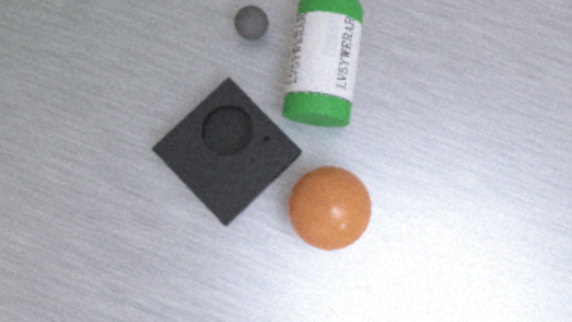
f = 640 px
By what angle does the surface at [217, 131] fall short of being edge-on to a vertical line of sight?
90 degrees
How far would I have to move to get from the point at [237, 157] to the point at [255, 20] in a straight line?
0.114 metres
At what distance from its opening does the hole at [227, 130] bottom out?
0.017 metres
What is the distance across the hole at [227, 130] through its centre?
0.042 metres
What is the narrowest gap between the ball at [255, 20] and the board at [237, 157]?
0.037 metres
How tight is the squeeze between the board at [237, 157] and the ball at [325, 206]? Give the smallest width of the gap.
0.017 metres
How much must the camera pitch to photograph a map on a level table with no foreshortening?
7 degrees
